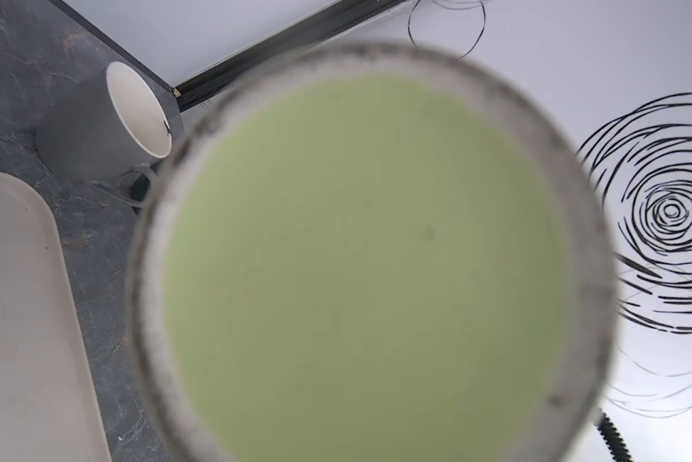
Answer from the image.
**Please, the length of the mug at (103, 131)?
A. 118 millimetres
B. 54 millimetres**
A. 118 millimetres

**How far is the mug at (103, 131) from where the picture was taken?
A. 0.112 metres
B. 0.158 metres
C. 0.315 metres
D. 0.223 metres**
C. 0.315 metres

